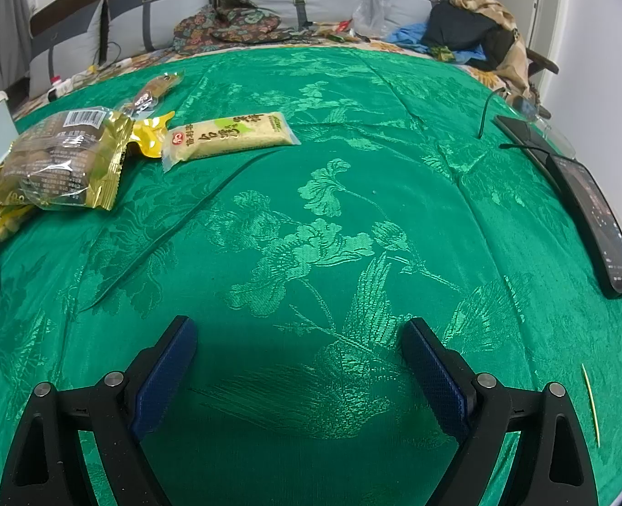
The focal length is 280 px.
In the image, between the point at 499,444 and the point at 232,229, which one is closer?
the point at 499,444

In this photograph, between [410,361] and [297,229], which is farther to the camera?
[297,229]

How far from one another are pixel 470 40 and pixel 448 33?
0.094 m

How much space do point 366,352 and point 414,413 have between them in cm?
3.4

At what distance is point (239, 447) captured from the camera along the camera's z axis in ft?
0.283

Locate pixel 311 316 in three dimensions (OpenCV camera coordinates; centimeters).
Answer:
(0.0, 2.8, 12.2)

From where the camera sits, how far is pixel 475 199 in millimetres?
175

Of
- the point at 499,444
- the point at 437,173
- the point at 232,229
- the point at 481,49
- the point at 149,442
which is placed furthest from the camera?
the point at 481,49

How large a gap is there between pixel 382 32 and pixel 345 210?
118.1 centimetres

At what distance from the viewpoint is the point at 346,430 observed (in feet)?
0.303

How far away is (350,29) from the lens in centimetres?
81.9

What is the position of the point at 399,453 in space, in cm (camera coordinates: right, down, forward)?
(3.5, 7.8, 8.6)

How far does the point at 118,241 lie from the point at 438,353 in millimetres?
176

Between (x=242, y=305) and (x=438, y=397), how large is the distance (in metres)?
0.090

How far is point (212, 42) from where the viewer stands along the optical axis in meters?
0.750

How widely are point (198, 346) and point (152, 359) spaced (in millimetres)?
35

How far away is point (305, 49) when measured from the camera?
420 mm

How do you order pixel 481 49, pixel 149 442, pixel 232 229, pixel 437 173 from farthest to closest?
pixel 481 49 > pixel 437 173 > pixel 232 229 > pixel 149 442

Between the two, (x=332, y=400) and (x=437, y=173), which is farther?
(x=437, y=173)

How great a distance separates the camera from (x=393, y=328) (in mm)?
119

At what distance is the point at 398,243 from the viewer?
0.488 feet

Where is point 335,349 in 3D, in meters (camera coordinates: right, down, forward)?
(0.011, 0.040, 0.113)

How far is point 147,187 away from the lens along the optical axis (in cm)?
17.4
